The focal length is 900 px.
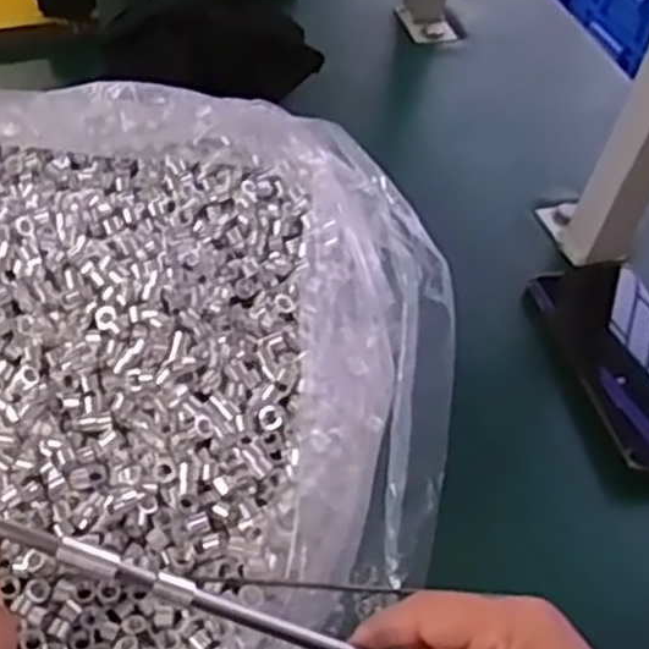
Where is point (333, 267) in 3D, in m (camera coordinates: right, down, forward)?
(0.004, -0.034, 0.536)

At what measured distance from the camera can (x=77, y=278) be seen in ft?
1.655

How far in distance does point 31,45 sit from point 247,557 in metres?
0.519

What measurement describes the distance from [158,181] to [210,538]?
24.4 centimetres

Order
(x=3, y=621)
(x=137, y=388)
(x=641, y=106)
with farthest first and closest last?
1. (x=641, y=106)
2. (x=137, y=388)
3. (x=3, y=621)

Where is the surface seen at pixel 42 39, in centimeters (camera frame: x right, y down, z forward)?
(-24.5, -24.7, 75.0)

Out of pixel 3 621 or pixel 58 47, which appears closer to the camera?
pixel 3 621

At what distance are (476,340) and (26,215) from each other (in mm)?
302

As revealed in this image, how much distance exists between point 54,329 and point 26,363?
2.5cm

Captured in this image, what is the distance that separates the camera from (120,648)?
0.418 metres

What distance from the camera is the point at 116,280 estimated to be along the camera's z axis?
50.2cm

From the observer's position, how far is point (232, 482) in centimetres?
46.1

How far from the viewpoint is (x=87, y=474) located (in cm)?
47.0

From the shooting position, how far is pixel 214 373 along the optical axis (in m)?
0.489

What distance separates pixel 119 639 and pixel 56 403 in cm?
13.5

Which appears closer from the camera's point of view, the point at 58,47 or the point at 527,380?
the point at 527,380

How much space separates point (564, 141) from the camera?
2.387ft

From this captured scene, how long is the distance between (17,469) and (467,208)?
0.381 metres

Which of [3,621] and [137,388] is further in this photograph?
[137,388]

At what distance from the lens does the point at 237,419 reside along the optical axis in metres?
0.477

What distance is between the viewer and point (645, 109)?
1.803 ft

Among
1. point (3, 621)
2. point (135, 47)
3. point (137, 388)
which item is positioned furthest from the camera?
point (135, 47)

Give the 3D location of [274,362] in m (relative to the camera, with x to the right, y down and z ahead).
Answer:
(-0.029, 0.021, 0.494)
